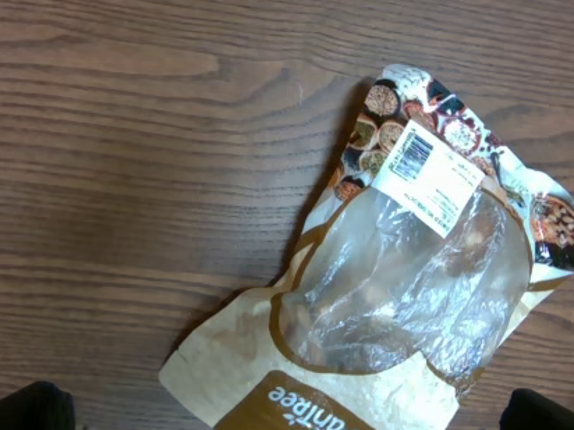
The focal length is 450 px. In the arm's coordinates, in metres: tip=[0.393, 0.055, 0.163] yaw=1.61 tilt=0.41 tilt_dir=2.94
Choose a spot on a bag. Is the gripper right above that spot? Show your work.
Bag: pixel (326, 372)
Where the gripper would land: (252, 292)
Gap right in the image ≈ 0.035 m
Gap up in the image ≈ -0.033 m
Image right, in the arm's axes = (cos(yaw), sin(yaw)) = (cos(1.61), sin(1.61)) = (-0.039, 0.999)
Image up, in the arm's axes = (-sin(yaw), cos(yaw)) = (-0.999, -0.039)
Move = gap right * image right + gap up * image up = 0.035 * (-0.039, 0.999) + (-0.033) * (-0.999, -0.039) = (0.032, 0.036) m
Target = tip + move = (0.393, 0.055) + (0.032, 0.036) = (0.425, 0.091) m
Distance to move = sqrt(0.032^2 + 0.036^2) = 0.048 m
Lined up (within 0.02 m)? 0.048 >= 0.02, so no
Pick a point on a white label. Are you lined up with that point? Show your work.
White label: pixel (428, 178)
Where the gripper would land: (252, 292)
Gap right in the image ≈ 0.082 m
Gap up in the image ≈ 0.061 m
Image right, in the arm's axes = (cos(yaw), sin(yaw)) = (cos(1.61), sin(1.61)) = (-0.039, 0.999)
Image up, in the arm's axes = (-sin(yaw), cos(yaw)) = (-0.999, -0.039)
Move = gap right * image right + gap up * image up = 0.082 * (-0.039, 0.999) + 0.061 * (-0.999, -0.039) = (-0.064, 0.080) m
Target = tip + move = (0.393, 0.055) + (-0.064, 0.080) = (0.329, 0.135) m
Distance to move = sqrt((-0.064)^2 + 0.080^2) = 0.102 m
Lined up (within 0.02 m)? 0.102 >= 0.02, so no
